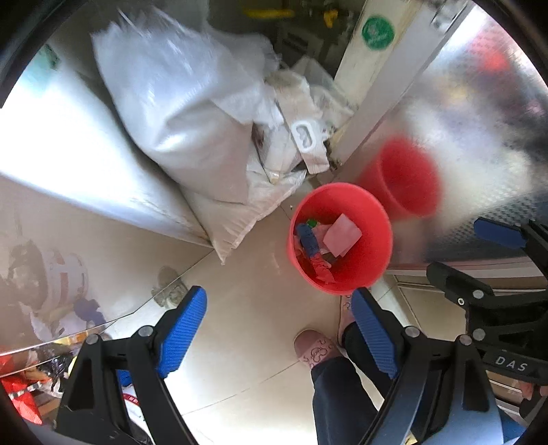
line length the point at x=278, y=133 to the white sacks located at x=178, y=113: 25.8 centimetres.
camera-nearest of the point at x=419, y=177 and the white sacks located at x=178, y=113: The white sacks located at x=178, y=113.
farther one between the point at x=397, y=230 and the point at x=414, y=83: The point at x=397, y=230.
